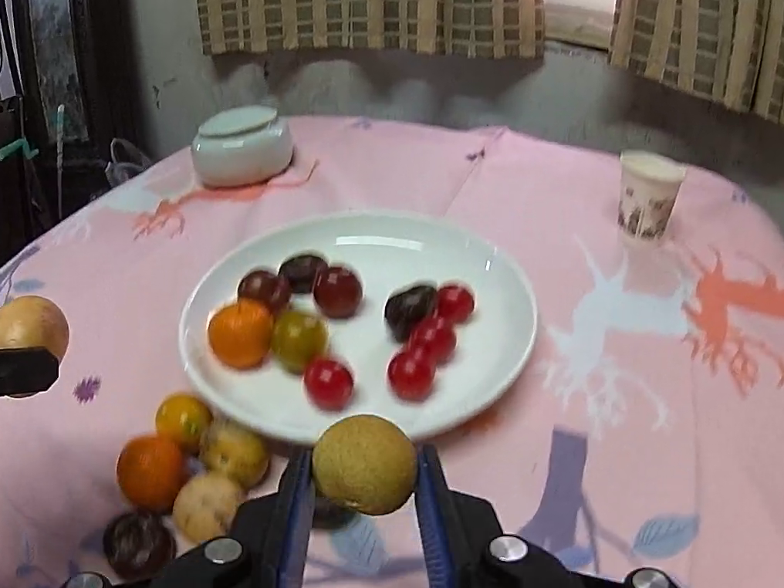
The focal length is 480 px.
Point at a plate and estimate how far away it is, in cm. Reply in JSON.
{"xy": [393, 252], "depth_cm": 41.5}
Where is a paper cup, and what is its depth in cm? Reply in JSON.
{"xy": [650, 176], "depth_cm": 37.9}
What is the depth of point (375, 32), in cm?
90.9
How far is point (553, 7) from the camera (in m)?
0.82
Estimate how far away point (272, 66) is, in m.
1.18
